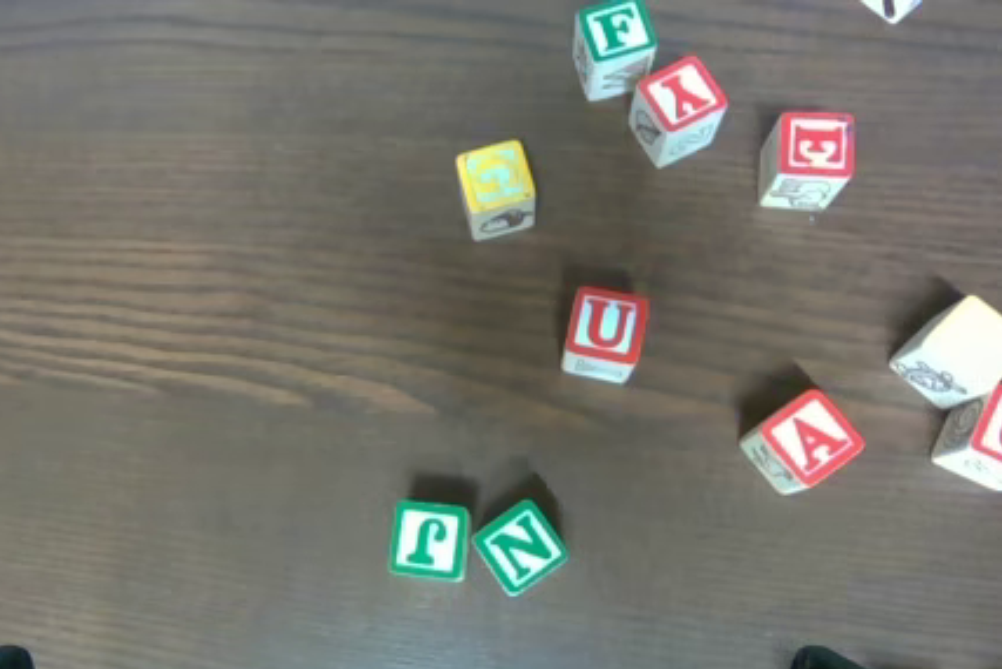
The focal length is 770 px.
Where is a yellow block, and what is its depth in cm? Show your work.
Pixel: (493, 165)
Endpoints: (464, 185), (527, 168)
Apparent size = √((527 - 464)² + (185 - 168)²) = 65 px
Actual size ≈ 2.9 cm
Depth = focal length × actual size / apparent size = 770 × 2.9 / 65 = 34.4 cm
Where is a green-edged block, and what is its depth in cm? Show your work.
Pixel: (519, 543)
Endpoints: (499, 516), (541, 576)
Apparent size = √((541 - 499)² + (576 - 516)²) = 73 px
Actual size ≈ 2.9 cm
Depth = focal length × actual size / apparent size = 770 × 2.9 / 73 = 30.6 cm
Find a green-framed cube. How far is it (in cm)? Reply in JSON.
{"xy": [597, 57], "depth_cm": 34.8}
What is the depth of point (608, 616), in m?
0.33
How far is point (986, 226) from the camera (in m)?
0.34
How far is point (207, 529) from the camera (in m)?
0.36
